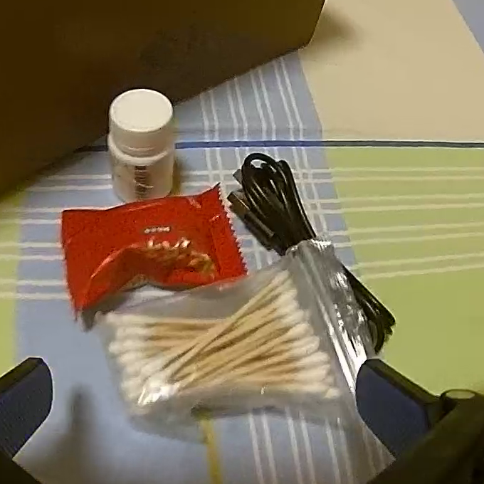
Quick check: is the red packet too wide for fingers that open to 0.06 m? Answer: No
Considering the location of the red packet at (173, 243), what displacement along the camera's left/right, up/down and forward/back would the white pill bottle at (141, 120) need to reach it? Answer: 0.013 m to the right / 0.047 m down / 0.007 m back
